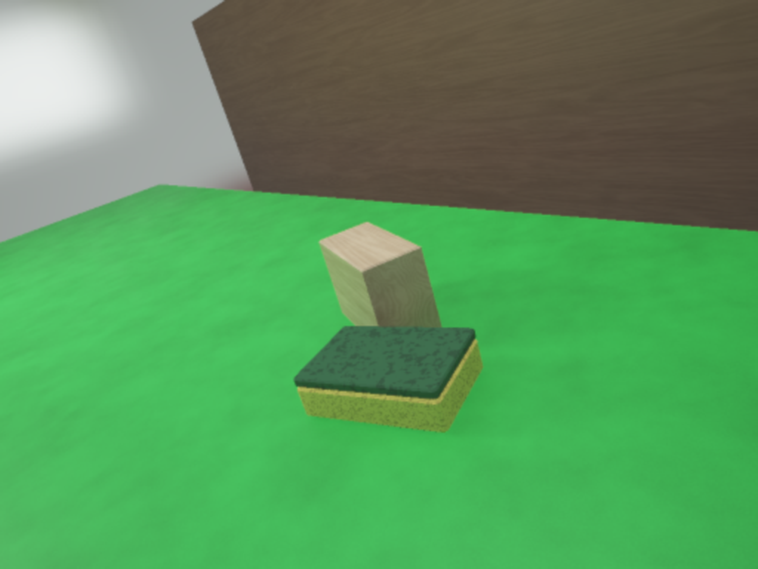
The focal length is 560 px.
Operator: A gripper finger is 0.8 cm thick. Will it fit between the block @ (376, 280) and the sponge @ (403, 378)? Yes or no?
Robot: no
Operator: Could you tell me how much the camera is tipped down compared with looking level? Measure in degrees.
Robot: around 22°
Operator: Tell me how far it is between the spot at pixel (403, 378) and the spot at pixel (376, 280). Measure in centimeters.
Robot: around 7.7 cm
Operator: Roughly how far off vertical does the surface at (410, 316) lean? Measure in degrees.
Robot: around 0°
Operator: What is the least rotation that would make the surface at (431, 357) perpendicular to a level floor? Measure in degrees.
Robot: around 90°
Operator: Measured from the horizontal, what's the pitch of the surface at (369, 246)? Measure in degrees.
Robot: around 0°
